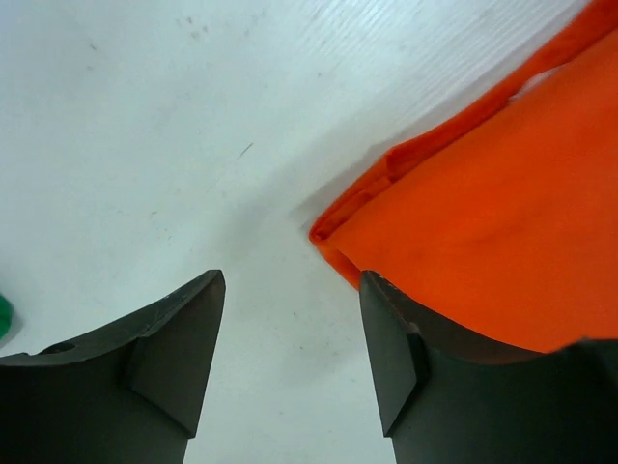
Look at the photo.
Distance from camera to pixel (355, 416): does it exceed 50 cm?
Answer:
Nope
